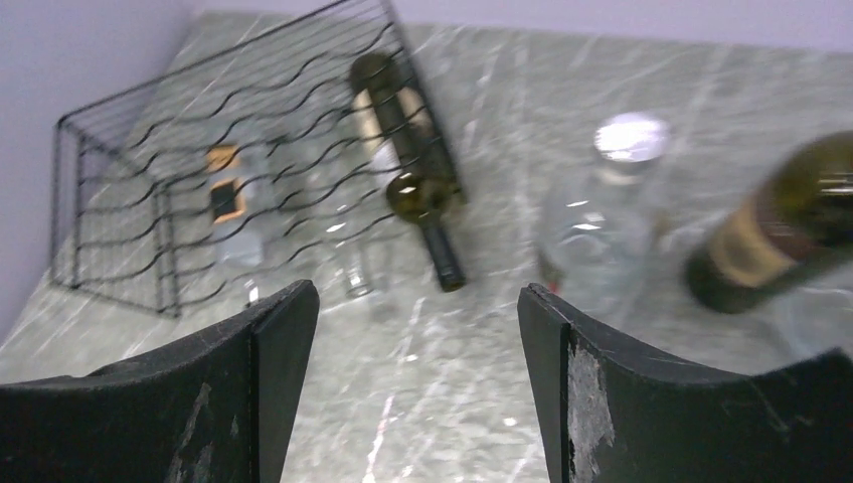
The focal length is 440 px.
Input: Which way do we move the brown-and-tan label at column 759, row 246 to line it up with the gripper, right or left in the photo?
[A] right [B] left
Output: [B] left
Input: depth check: moving the brown-and-tan label at column 759, row 246 to the wine bottle at column 418, row 188, does it go closer to the camera or farther from it?
[A] closer [B] farther
Output: [B] farther
Input: Compared to the brown-and-tan label at column 759, row 246, does the wine bottle at column 418, row 188 lie to the left or the right in this wrist-camera image?
[A] right [B] left
Output: [B] left
